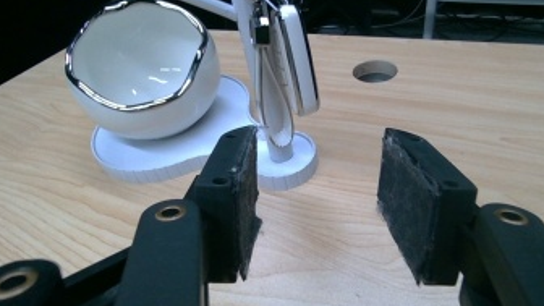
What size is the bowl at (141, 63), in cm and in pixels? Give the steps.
Actual size: about 13.0 cm
Edge pixels: (93, 17), (196, 120)
Size in the image = sqrt((196 - 93)^2 + (120 - 17)^2) = 146 px
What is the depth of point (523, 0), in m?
1.37
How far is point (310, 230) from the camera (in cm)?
25.1
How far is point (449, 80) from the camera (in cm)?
36.2
